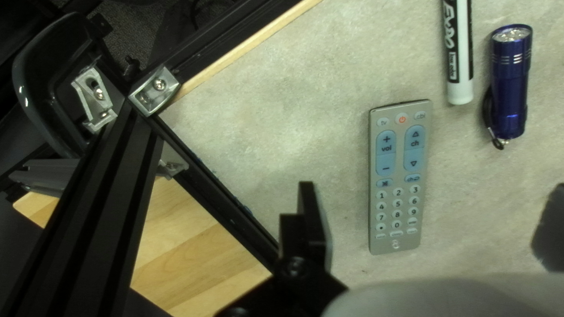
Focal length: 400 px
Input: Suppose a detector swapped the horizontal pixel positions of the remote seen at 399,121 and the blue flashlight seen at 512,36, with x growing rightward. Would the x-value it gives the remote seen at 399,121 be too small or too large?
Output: too large
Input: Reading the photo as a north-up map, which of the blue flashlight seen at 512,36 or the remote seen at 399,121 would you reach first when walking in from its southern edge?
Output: the remote
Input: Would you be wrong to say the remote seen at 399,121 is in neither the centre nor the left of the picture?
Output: no
